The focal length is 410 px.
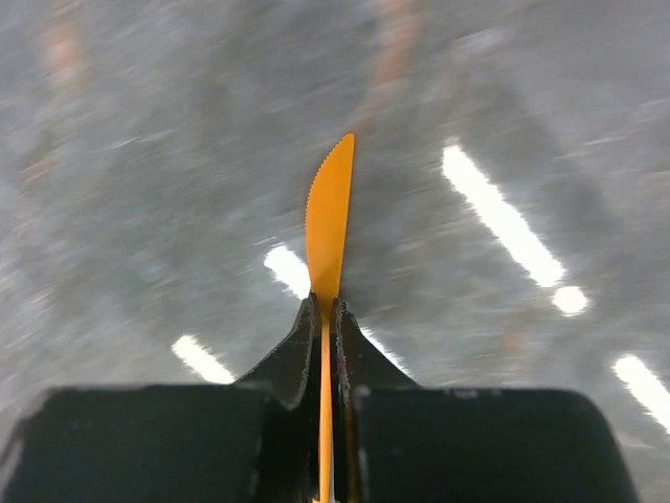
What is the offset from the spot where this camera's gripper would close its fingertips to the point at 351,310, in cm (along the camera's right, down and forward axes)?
(0.9, 0.1, 0.3)

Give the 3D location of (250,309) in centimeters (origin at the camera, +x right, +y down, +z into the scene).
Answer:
(-3.2, 2.2, 15.8)

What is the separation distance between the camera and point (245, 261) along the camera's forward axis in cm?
15.2

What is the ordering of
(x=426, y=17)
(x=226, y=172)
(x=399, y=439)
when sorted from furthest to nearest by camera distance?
(x=226, y=172) → (x=426, y=17) → (x=399, y=439)

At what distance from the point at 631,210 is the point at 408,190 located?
7.0 centimetres

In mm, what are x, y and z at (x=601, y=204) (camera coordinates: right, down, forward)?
(86, -15, 129)

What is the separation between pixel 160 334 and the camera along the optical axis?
0.549ft

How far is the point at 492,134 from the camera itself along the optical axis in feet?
0.419

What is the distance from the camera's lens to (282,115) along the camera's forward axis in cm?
13.5

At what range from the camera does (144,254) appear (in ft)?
0.517

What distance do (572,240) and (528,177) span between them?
0.026m

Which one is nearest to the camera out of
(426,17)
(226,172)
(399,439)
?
(399,439)

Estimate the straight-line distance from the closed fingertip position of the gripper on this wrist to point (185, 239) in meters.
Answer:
0.059

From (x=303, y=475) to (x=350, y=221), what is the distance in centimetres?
9.2

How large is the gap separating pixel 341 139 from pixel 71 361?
15.2 centimetres

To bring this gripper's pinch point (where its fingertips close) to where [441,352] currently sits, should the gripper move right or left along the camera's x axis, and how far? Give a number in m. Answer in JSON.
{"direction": "right", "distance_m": 0.042}

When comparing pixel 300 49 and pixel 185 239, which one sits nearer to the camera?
pixel 300 49

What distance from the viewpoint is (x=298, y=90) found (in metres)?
0.132

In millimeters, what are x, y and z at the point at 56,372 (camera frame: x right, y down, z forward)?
(-124, 54, 181)

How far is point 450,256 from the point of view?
14.1 cm

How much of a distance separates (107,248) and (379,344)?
112 mm

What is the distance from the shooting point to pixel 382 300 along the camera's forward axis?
0.149 metres

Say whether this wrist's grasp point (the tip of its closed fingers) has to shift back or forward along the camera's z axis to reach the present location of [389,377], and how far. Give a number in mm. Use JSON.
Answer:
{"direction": "back", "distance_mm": 68}

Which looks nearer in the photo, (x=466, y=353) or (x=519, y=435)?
(x=519, y=435)

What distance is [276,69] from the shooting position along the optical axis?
13.1 centimetres

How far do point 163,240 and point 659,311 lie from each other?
177mm
